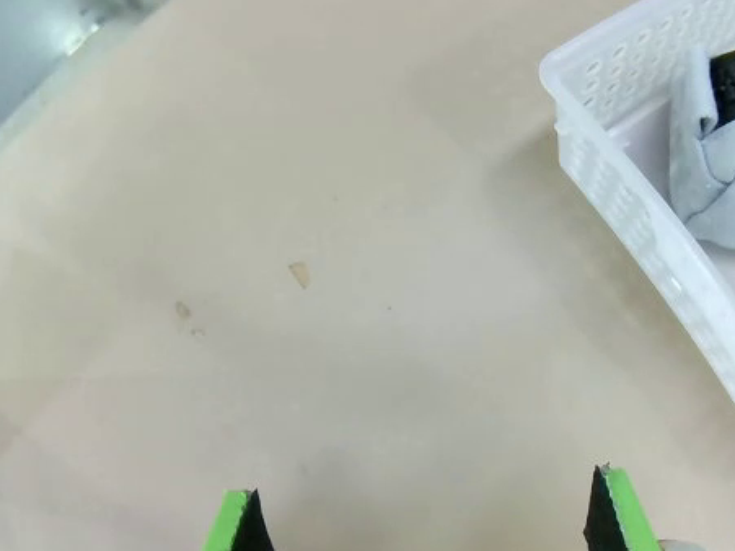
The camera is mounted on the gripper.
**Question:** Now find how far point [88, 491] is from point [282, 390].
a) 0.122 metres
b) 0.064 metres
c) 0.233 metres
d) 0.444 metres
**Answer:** a

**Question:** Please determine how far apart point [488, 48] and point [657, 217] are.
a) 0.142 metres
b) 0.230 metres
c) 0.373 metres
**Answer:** a

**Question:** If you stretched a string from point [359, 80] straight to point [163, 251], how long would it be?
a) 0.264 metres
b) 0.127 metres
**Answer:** b

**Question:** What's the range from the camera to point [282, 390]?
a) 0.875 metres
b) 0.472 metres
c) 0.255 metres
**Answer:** c

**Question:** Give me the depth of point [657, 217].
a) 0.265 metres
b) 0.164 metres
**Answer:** b

